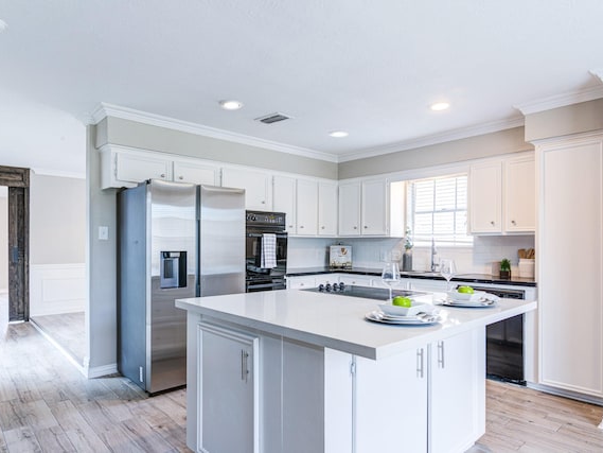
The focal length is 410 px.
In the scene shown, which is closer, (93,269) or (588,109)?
(588,109)

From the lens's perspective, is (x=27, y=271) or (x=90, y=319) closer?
(x=90, y=319)

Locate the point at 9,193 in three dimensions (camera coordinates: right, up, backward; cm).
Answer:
(-461, 52, -645)

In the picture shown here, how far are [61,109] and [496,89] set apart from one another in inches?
143

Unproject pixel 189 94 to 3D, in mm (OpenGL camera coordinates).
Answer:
(-885, 1034, -3234)

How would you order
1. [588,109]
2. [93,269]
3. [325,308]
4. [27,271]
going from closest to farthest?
[325,308]
[588,109]
[93,269]
[27,271]

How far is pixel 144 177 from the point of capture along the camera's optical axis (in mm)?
3778

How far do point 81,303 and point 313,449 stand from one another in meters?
6.95

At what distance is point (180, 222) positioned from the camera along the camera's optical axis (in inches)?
137

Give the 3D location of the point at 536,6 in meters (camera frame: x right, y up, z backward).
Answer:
(1.15, 1.07, -2.02)

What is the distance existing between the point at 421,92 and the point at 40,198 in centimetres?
632

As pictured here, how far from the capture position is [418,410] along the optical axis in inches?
78.0

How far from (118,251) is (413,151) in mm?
3350

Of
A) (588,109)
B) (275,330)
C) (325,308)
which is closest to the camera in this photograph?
(275,330)

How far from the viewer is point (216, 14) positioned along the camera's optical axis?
207cm

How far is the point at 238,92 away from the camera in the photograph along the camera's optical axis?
3.19 meters

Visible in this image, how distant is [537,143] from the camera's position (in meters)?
3.44

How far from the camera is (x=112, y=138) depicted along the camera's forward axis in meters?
3.57

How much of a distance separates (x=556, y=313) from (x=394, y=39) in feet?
8.23

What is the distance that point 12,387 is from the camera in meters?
3.49

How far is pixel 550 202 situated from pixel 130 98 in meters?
3.49

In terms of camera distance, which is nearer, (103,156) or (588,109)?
(588,109)

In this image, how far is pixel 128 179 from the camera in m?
3.69
